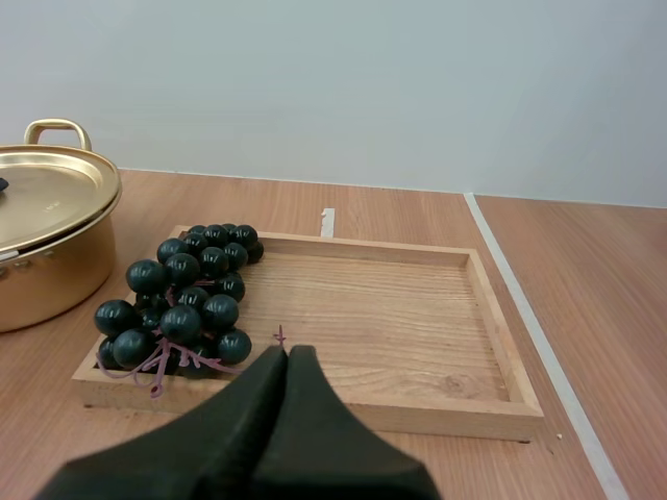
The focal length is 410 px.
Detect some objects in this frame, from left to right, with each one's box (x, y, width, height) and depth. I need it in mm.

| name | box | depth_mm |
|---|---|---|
| gold metal pot | [0, 119, 121, 213] | 247 |
| wooden tray | [73, 233, 470, 208] | 280 |
| dark grape bunch | [95, 224, 169, 173] | 215 |

